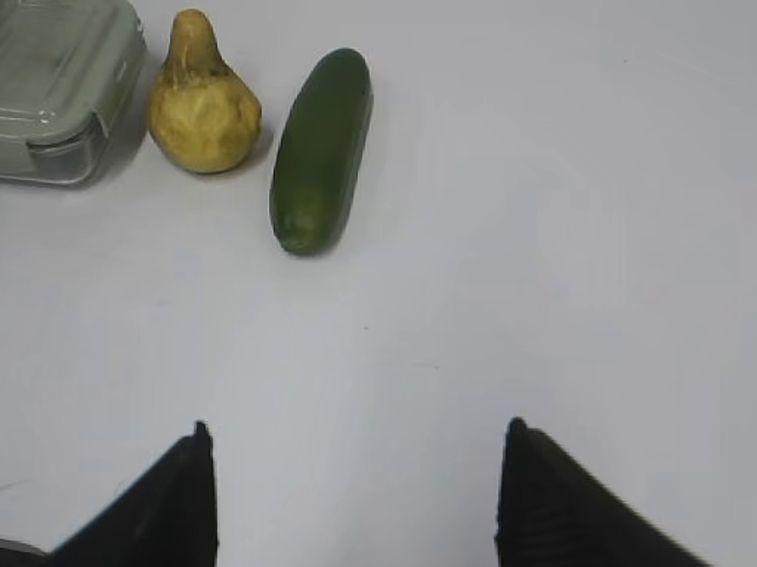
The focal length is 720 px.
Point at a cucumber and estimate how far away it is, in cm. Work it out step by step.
Pixel: (321, 145)
Edge pixels: (280, 142), (359, 160)
Size in pixels = sqrt((359 - 280)^2 + (160 - 142)^2) = 81 px
True size ≈ 5.0 cm
Depth = focal length * true size / size in pixels = 720 * 5.0 / 81 = 44.4 cm
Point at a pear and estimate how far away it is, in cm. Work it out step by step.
Pixel: (203, 104)
Edge pixels: (148, 126), (235, 72)
Size in pixels = sqrt((235 - 148)^2 + (126 - 72)^2) = 102 px
True size ≈ 6.0 cm
Depth = focal length * true size / size in pixels = 720 * 6.0 / 102 = 42.4 cm
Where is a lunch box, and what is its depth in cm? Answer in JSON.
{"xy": [34, 86], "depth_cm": 41.1}
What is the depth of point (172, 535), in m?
0.09
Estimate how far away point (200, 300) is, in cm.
40.3
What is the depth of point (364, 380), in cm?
37.6
